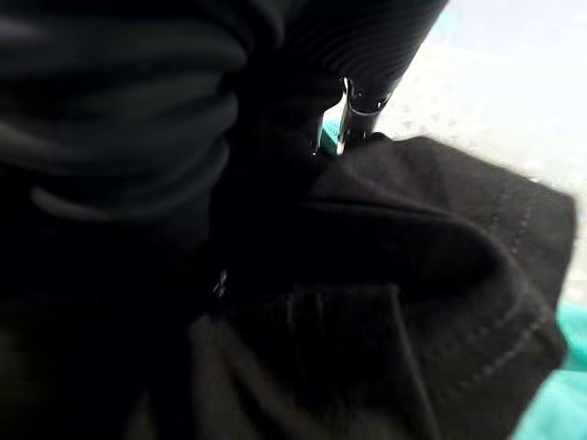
The distance between the lens and the spot at pixel (36, 37) is 0.056 m.
The picture puts the spot at pixel (207, 60) at a depth of 0.064 m.
From where the picture was taken, the spot at pixel (384, 15) is about 0.082 m away.
The segment joining the spot at pixel (248, 29) and the spot at pixel (120, 158) has a length of 0.040 m.
The spot at pixel (120, 158) sits 0.068 m from the camera.
